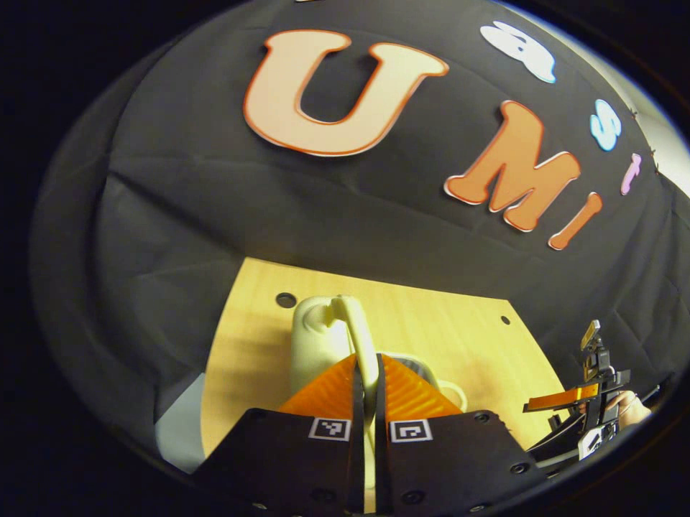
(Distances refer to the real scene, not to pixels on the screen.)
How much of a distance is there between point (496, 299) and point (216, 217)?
1118 millimetres

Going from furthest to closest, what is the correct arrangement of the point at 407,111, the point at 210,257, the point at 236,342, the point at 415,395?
the point at 210,257, the point at 236,342, the point at 407,111, the point at 415,395

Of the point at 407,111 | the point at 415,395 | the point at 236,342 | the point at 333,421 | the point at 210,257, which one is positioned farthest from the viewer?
the point at 210,257

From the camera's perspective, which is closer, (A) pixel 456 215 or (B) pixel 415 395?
(B) pixel 415 395

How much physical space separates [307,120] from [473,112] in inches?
12.74

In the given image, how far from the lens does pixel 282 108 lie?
1.078 ft

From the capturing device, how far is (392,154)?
0.416 metres

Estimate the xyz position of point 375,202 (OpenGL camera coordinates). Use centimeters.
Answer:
(6.7, 14.4, -50.4)

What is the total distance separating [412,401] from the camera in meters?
0.081

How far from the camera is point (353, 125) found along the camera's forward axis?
35.9 centimetres

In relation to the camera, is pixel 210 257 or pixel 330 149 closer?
pixel 330 149

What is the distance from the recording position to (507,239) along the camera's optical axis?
0.550 metres

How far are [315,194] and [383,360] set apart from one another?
0.450 meters

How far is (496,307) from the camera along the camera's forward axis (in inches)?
32.42

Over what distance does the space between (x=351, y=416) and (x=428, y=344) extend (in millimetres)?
624

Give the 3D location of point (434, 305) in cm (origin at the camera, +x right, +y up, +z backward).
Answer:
(31.6, -19.1, -75.8)

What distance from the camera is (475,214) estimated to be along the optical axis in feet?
1.633

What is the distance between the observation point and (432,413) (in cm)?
6.9

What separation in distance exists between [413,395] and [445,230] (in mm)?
538

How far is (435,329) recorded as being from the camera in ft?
2.177

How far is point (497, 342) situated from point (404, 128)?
828 millimetres

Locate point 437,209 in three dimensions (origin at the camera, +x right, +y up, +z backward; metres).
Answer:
(0.215, 0.133, -0.497)

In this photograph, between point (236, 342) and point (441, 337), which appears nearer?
point (236, 342)
